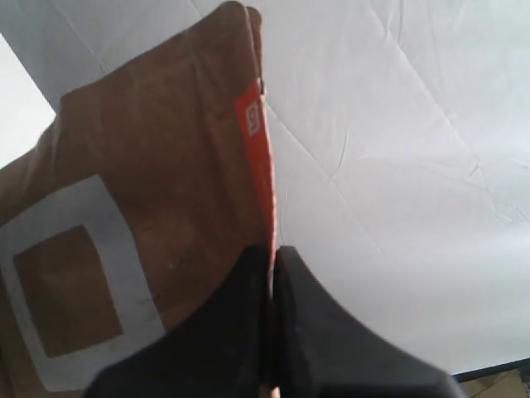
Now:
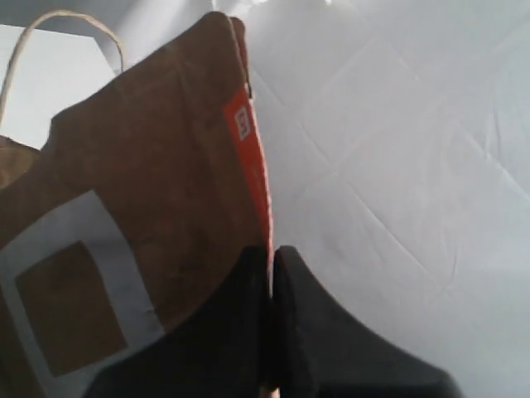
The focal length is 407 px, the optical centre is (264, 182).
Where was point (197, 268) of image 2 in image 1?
moved
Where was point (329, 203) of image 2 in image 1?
hidden
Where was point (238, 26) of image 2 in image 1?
moved
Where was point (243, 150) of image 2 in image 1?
moved
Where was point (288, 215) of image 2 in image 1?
hidden
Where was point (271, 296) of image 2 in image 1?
on the gripper
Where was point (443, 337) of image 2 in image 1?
[325, 224]
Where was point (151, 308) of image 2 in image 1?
moved
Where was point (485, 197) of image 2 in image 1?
[377, 83]
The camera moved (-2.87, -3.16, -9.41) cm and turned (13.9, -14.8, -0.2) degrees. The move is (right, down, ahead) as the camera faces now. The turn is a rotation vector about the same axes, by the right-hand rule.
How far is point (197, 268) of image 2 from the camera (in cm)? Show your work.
Same point in image 1: it moved, so can't triangulate
Depth by eye ≈ 14.6 cm
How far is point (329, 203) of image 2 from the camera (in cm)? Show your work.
Same point in image 1: hidden, so can't triangulate
Depth by eye ≈ 93.1 cm
